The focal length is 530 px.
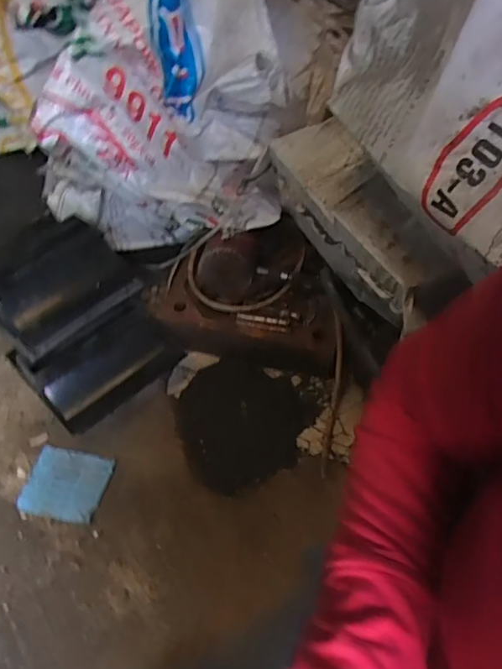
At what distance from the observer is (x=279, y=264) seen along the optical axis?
1130 millimetres

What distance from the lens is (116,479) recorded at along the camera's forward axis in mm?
941

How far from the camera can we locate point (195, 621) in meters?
0.812

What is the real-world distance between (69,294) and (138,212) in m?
0.315

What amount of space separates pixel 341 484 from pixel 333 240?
415 millimetres

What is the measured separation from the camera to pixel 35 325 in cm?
95.2

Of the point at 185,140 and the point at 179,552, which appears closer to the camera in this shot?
the point at 179,552

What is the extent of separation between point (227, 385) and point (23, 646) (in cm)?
53.0

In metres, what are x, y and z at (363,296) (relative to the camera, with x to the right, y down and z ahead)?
(0.213, -0.069, 0.972)

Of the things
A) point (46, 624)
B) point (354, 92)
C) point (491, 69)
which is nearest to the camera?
point (491, 69)

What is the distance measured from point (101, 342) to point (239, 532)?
0.421 metres

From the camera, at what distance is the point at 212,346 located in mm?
1052

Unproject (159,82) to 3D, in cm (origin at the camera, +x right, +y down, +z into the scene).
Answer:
(-14.9, -42.2, 92.7)

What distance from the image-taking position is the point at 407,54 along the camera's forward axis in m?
0.582

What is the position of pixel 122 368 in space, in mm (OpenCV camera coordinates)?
(-232, 66, 988)

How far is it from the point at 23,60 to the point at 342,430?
1314 millimetres

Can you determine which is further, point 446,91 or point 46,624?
point 46,624

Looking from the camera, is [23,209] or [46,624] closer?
[46,624]

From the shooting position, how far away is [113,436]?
968 millimetres

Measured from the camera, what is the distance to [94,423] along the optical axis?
3.146 ft

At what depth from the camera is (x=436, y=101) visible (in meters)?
0.521

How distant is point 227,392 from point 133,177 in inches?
17.13

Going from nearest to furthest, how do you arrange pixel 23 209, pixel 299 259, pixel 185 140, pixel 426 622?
pixel 426 622 < pixel 185 140 < pixel 299 259 < pixel 23 209
